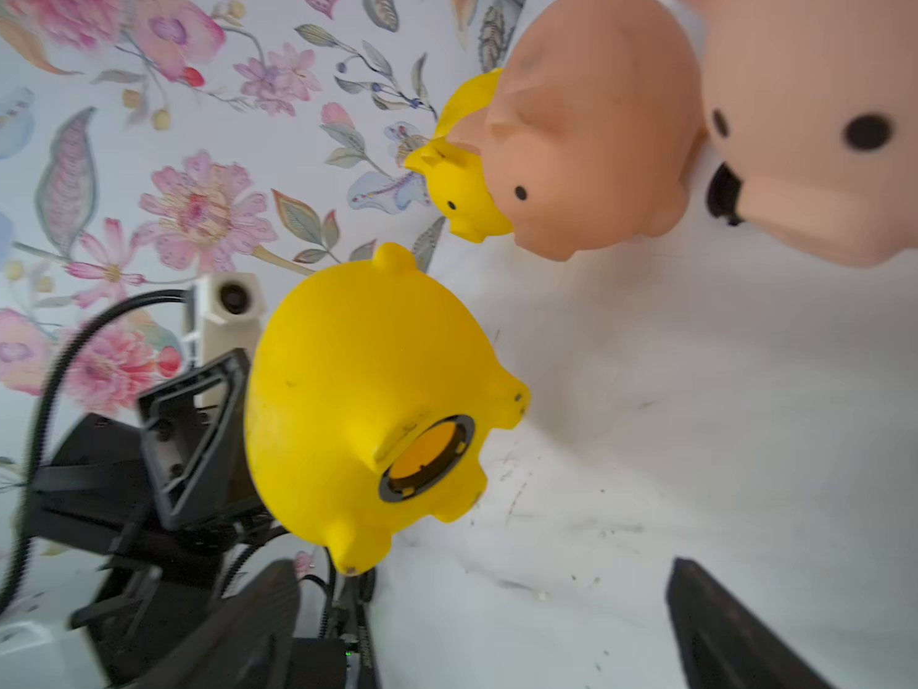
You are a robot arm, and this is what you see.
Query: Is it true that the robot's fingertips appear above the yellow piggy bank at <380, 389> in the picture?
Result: no
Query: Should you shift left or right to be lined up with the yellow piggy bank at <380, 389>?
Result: left
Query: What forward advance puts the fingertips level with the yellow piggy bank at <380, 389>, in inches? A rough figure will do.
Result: 2 inches
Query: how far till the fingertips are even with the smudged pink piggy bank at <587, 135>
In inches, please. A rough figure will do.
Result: 5 inches
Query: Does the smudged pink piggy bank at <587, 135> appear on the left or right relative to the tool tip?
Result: right
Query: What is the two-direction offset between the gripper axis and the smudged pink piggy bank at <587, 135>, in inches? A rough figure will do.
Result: right: 2 inches; up: 3 inches
